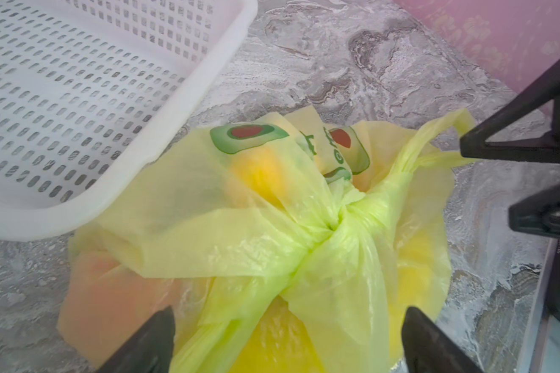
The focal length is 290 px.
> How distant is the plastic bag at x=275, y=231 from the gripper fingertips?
1.9 inches
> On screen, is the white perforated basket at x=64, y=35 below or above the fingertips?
Above
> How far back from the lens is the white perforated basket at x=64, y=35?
12.8 inches
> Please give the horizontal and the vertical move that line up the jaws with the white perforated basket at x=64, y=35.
Left: 9.9 inches, up: 2.4 inches
